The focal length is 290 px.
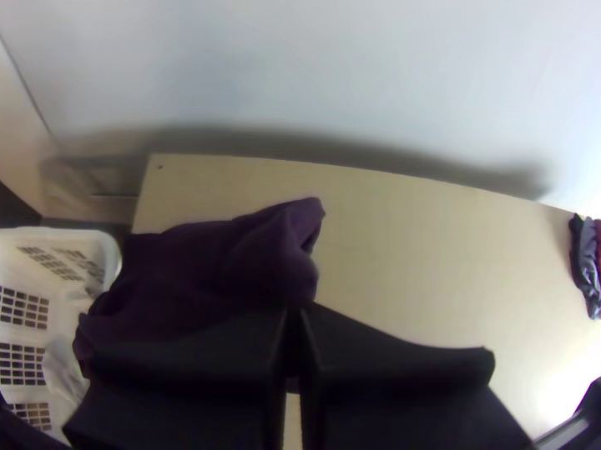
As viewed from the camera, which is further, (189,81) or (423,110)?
(423,110)

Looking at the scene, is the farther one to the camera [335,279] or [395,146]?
[395,146]

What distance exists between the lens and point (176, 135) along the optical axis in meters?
0.556

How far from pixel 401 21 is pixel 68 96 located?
0.622 metres

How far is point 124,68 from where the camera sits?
1.234 feet

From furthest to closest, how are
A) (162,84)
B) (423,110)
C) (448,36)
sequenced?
1. (423,110)
2. (162,84)
3. (448,36)

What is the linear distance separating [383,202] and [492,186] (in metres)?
0.520

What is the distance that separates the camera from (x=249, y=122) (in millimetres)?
530

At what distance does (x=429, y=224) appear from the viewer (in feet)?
1.521

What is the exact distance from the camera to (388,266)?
0.421 m

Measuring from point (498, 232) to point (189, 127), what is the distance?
66.9 cm

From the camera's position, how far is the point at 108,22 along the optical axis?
28.5 centimetres

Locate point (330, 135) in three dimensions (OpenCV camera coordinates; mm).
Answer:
(63, -184, 569)

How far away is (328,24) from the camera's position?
33.8cm

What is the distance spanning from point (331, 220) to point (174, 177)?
0.257 meters

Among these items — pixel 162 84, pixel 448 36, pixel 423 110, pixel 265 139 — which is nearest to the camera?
pixel 448 36

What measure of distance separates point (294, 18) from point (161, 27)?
19.8cm

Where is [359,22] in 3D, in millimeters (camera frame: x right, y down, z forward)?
(86, -290, 330)

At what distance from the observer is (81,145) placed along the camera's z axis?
0.548 metres

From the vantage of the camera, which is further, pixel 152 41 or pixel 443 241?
pixel 443 241

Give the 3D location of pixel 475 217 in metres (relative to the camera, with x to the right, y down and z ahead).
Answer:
(0.344, -0.017, 0.492)

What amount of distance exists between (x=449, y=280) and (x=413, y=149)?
314mm

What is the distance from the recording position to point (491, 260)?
0.459m
